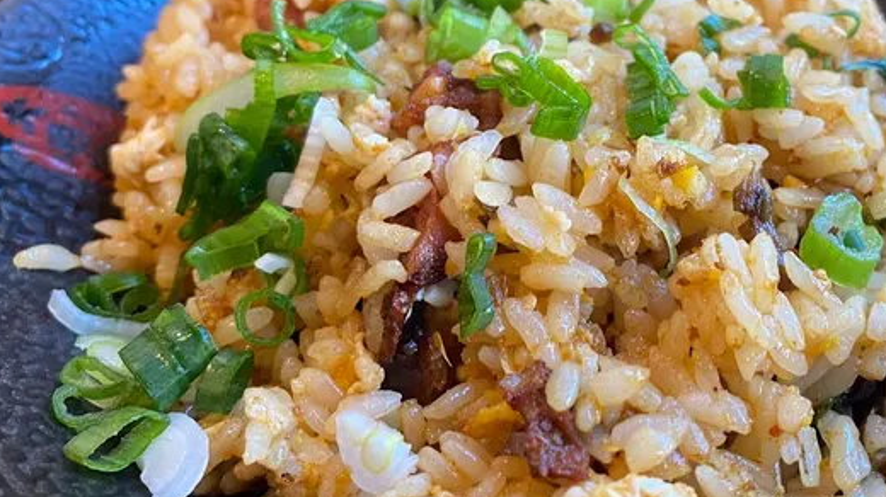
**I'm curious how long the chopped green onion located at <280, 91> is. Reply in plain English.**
The physical length of the chopped green onion located at <280, 91> comes to roughly 1.2 in.

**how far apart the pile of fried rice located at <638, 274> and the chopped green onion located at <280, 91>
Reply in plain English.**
The direct distance between the pile of fried rice located at <638, 274> and the chopped green onion located at <280, 91> works out to 2.6 in.

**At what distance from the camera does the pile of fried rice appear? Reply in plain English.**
Measured from the camera, the pile of fried rice is 9.7 in away.

